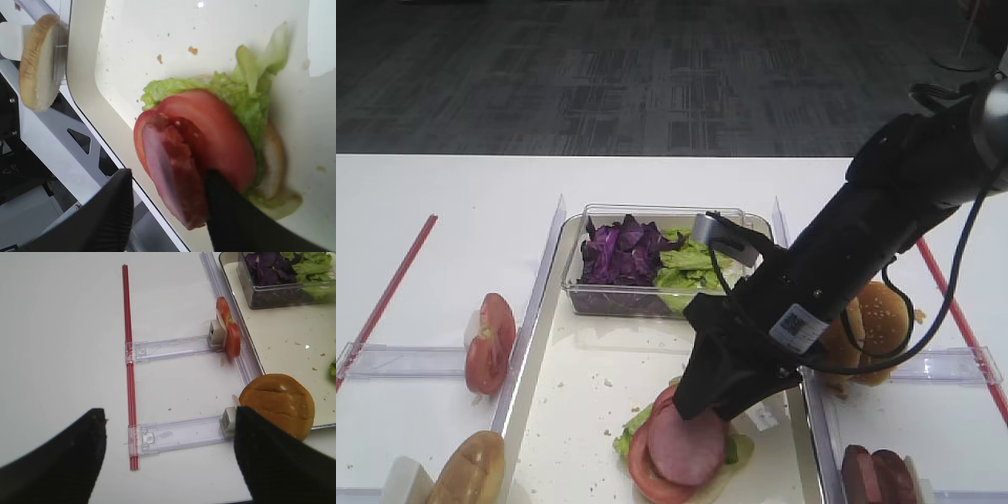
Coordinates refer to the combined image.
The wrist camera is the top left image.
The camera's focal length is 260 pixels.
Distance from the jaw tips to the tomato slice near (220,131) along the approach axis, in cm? 0.7 cm.
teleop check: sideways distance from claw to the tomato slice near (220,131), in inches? Right: 0.9 in.
